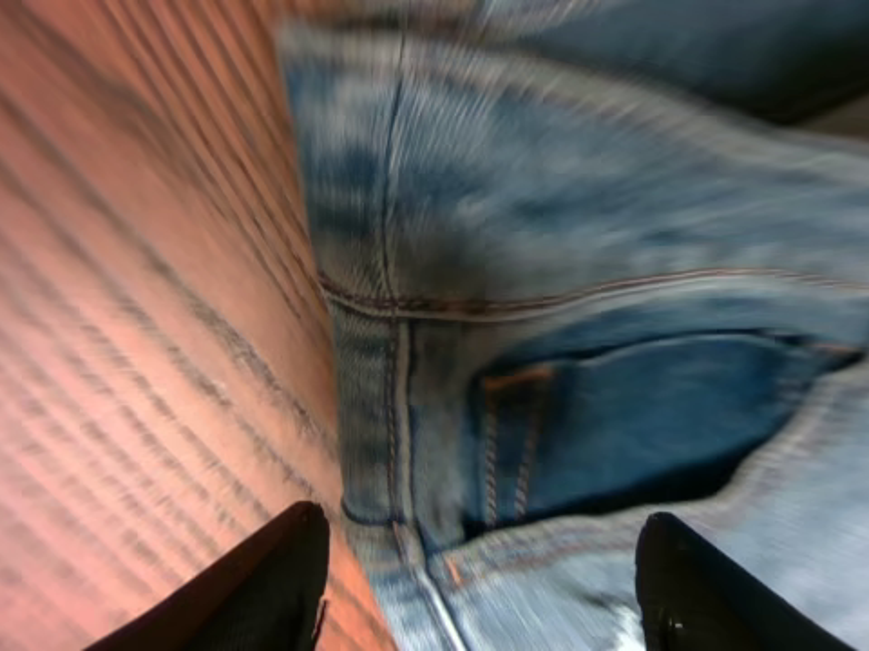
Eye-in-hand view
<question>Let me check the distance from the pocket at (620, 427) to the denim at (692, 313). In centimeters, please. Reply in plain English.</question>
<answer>The segment joining the pocket at (620, 427) and the denim at (692, 313) has a length of 2.7 centimetres.</answer>
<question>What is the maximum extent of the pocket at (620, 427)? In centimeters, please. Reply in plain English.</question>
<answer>In real life, the pocket at (620, 427) is about 6.8 centimetres long.</answer>
